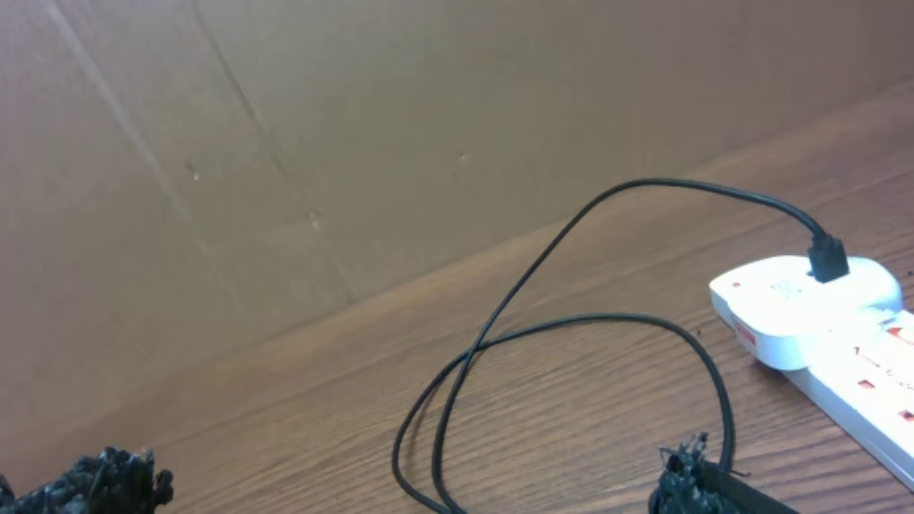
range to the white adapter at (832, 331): 258mm.
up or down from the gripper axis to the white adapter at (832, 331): Down.
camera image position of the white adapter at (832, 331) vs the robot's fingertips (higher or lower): Higher.
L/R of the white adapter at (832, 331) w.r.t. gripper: Right.
